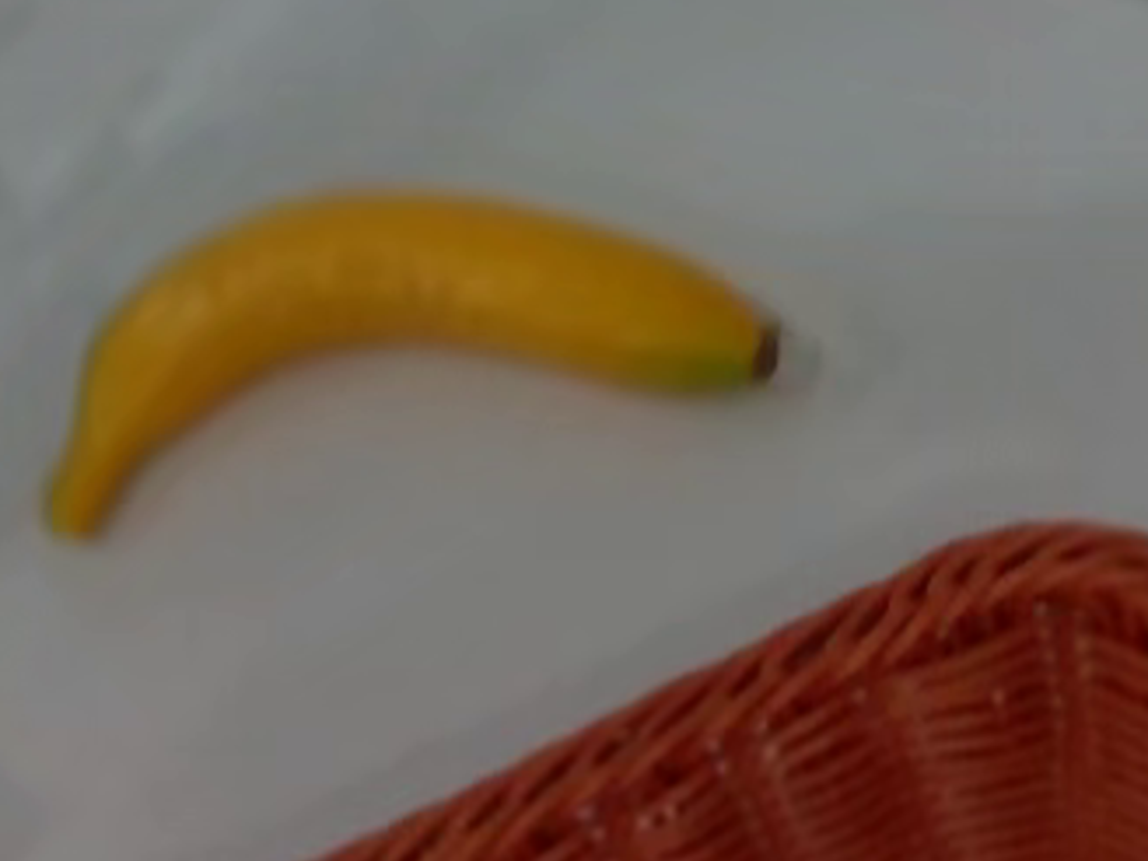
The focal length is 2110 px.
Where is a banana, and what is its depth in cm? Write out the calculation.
Pixel: (400, 309)
Edge pixels: (78, 392), (690, 259)
Size in the image = sqrt((690 - 78)^2 + (392 - 259)^2) = 626 px
True size ≈ 15.4 cm
Depth = focal length * true size / size in the image = 2110 * 15.4 / 626 = 51.9 cm
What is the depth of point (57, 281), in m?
0.581
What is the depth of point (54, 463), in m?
0.542
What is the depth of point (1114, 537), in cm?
34.2
